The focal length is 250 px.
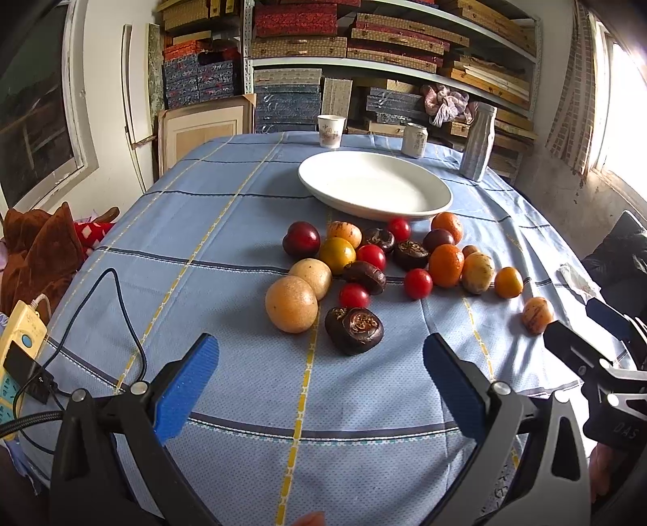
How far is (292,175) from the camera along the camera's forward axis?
44.9cm

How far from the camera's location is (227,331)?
0.202 meters

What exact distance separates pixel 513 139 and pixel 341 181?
1575 mm

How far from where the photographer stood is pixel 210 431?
13.1 centimetres

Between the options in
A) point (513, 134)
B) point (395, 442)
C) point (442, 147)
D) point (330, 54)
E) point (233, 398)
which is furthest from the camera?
point (513, 134)

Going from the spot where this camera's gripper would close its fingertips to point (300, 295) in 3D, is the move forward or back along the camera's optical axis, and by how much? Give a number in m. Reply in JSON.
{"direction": "forward", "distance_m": 0.061}

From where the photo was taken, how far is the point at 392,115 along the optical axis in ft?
4.047

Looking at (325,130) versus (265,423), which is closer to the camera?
(265,423)

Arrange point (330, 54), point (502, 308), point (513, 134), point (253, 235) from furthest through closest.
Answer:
point (513, 134), point (330, 54), point (253, 235), point (502, 308)

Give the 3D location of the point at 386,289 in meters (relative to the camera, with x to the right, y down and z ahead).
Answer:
(0.069, 0.023, 0.249)

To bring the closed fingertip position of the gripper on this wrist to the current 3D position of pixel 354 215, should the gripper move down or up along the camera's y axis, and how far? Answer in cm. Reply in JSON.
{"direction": "up", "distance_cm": 10.2}

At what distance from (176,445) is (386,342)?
0.186 m

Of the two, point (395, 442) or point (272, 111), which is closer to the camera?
point (395, 442)

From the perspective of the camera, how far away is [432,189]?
0.398 m

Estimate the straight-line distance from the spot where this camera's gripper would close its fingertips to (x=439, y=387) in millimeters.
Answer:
69

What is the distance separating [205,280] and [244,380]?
0.125 meters

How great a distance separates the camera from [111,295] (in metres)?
0.214

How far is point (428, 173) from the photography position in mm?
422

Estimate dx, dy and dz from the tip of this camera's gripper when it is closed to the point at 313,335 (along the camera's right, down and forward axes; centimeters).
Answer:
(-0.5, 2.3, 7.4)

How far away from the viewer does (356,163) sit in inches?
18.42

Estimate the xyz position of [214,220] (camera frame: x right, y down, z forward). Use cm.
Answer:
(-15.1, -6.6, 32.9)

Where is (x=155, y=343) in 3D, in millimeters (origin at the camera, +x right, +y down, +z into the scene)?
(-151, 70, 183)

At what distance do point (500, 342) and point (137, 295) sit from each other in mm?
382

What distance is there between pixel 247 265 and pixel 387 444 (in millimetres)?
220

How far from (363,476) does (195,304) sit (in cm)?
20.8

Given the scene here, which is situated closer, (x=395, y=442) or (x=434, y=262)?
(x=395, y=442)

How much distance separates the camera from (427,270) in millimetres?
267
